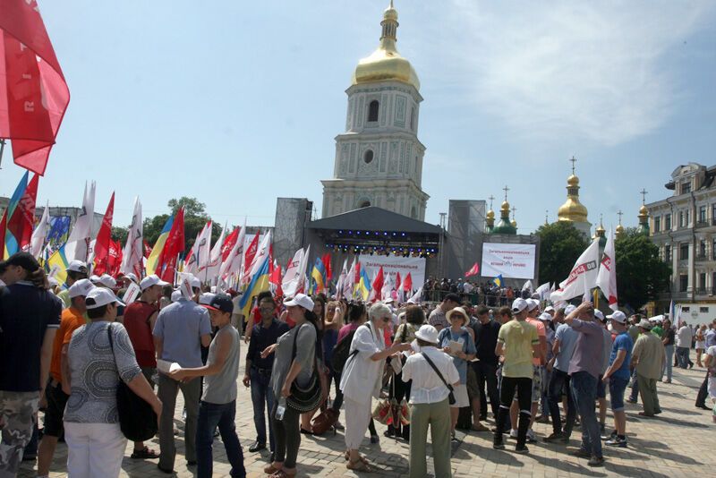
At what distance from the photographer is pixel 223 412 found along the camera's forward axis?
4.88 metres

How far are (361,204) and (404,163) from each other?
5.76m

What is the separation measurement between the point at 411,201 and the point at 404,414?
48757mm

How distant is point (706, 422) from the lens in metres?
10.3

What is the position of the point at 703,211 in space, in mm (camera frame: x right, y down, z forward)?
(32212, -2549, 53094)

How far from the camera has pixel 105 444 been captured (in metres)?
3.57

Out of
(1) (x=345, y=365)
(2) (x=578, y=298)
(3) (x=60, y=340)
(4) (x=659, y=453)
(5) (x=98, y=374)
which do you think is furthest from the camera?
(2) (x=578, y=298)

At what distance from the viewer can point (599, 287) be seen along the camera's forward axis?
34.8 feet

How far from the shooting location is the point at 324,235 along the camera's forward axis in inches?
1623

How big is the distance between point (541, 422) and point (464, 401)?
11.0 feet

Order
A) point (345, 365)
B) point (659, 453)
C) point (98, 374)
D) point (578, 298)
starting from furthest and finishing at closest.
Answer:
point (578, 298) → point (659, 453) → point (345, 365) → point (98, 374)

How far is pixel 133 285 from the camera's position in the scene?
27.6ft

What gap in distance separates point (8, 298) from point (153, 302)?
2210 millimetres

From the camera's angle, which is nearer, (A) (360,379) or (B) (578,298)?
(A) (360,379)

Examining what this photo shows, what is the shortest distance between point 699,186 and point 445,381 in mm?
59103

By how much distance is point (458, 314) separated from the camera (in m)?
7.18

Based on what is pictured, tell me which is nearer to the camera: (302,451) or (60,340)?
(60,340)

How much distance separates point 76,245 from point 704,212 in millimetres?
56378

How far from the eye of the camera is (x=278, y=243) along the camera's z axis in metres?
41.2

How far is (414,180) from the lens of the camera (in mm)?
57219

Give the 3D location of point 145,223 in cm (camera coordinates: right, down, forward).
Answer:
(-2682, -198, 7175)

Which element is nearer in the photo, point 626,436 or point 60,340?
point 60,340

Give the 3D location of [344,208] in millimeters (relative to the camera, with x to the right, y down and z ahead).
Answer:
(-1354, -3013, 55500)
